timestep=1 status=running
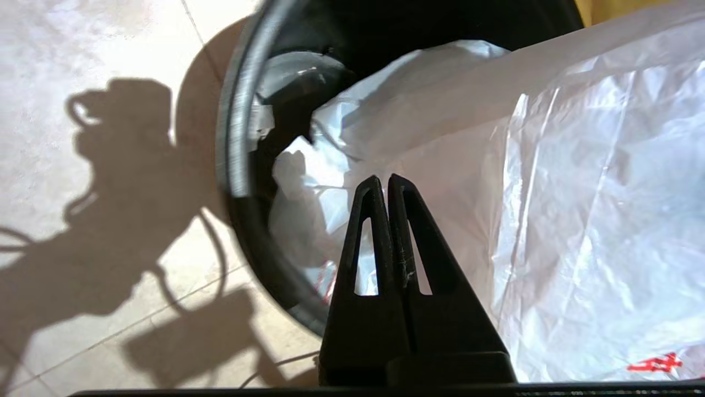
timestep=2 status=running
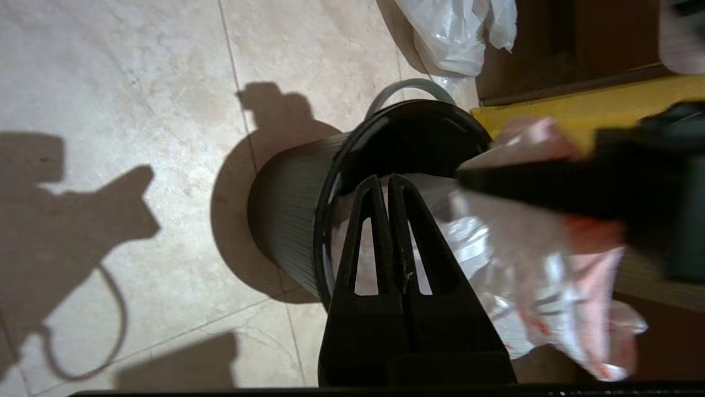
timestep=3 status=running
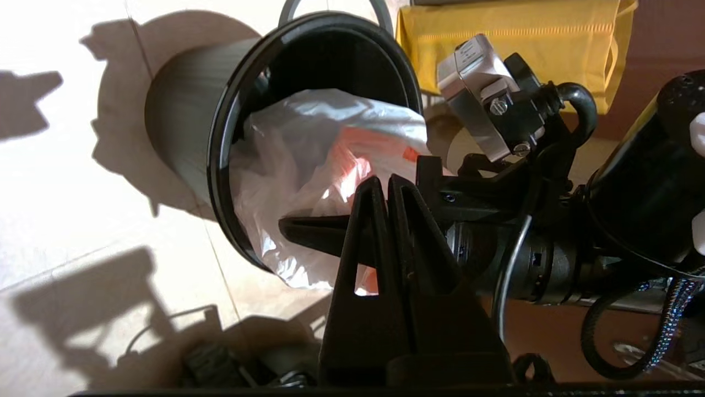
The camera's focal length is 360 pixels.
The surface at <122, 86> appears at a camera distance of 43.5 cm.
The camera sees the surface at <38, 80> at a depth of 38.1 cm.
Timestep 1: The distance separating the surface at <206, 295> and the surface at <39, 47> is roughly 32.1 cm.
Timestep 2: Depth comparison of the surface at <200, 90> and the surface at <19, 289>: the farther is the surface at <200, 90>.
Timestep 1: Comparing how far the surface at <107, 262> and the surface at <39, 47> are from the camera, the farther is the surface at <107, 262>.
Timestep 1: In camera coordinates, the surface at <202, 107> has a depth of 43.1 cm.
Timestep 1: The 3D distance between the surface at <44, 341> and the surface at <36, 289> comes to 6.4 cm.
